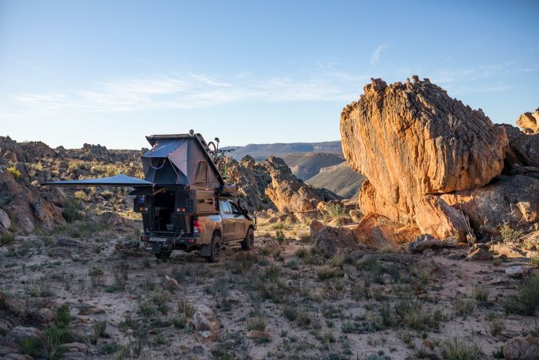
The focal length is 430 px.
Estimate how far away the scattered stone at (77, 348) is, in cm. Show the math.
Edges: (63, 345), (88, 349)
Physical span ~ 33.7 cm
Span in pixels = sqrt((88 - 63)**2 + (349 - 345)**2) = 25 px
Distance from the camera = focal length * physical span / span in pixels = 430 * 33.7 / 25 = 579.6 cm
